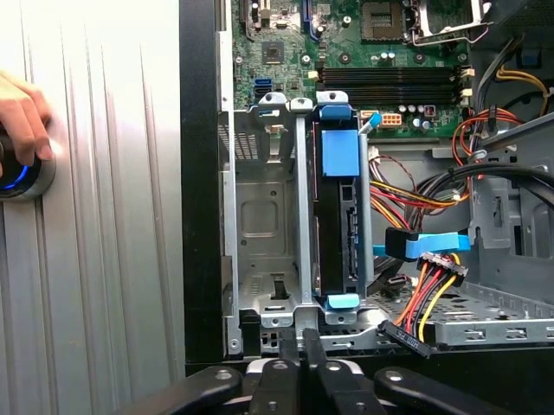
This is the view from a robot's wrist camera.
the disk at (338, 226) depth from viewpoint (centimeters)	19.6
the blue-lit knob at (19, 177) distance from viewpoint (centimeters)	31.8
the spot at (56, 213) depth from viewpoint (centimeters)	34.6
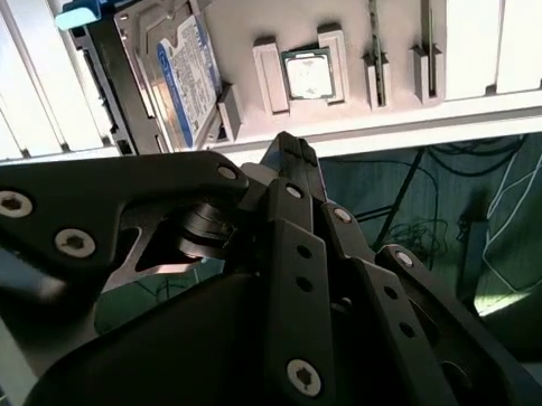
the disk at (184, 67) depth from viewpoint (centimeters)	25.2
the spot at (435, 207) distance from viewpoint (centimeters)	137.9
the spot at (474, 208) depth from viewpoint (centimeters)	137.5
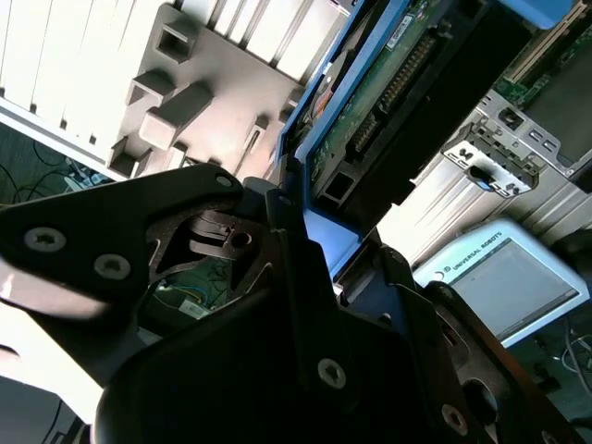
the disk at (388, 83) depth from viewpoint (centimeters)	11.8
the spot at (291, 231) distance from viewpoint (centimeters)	10.4
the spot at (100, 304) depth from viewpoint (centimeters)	6.5
